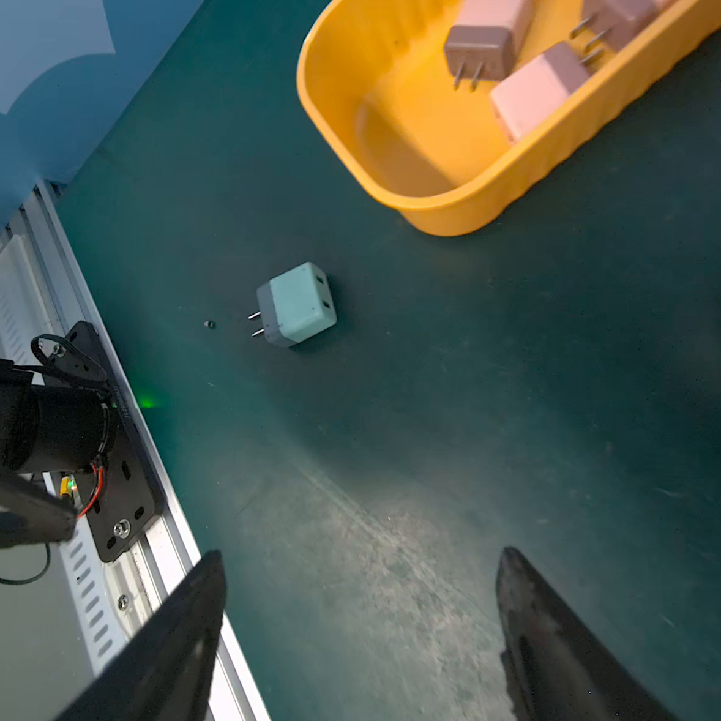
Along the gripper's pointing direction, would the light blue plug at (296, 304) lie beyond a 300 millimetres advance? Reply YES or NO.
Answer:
NO.
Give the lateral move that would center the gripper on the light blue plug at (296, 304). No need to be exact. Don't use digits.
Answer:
Left: forty-two millimetres.
